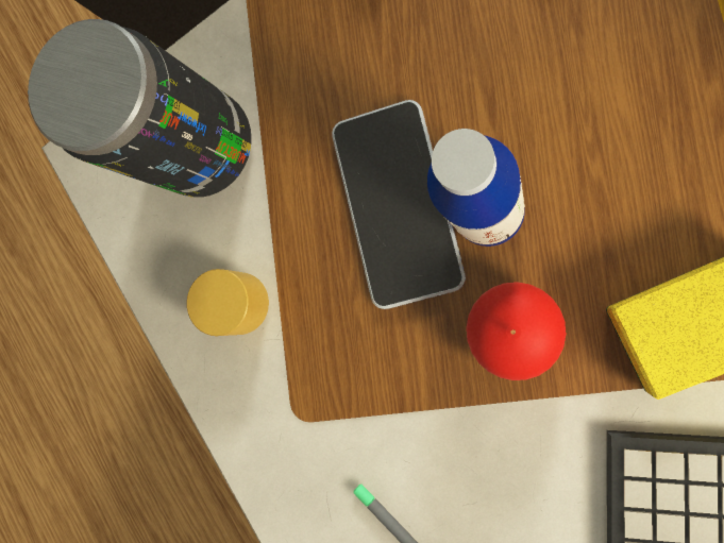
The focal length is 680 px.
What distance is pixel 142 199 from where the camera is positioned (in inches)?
21.54

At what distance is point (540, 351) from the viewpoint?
0.409 m

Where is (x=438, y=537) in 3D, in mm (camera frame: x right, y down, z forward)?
(53, 183, 470)

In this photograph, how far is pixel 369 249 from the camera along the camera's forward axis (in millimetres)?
487

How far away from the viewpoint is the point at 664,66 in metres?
0.451

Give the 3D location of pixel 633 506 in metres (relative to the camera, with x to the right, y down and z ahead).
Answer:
(0.170, 0.147, 0.424)

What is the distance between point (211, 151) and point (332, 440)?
0.727 feet

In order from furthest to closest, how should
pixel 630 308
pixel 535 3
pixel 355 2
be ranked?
pixel 355 2, pixel 535 3, pixel 630 308

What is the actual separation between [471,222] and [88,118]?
0.226 m

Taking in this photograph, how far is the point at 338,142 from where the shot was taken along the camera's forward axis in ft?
1.634

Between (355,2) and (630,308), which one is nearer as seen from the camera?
(630,308)

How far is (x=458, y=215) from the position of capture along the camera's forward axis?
1.178ft

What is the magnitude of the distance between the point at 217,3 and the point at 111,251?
0.668 m

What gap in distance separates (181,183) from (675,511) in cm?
39.0

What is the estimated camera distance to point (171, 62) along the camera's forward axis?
0.420m

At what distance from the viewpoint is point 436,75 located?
491 mm
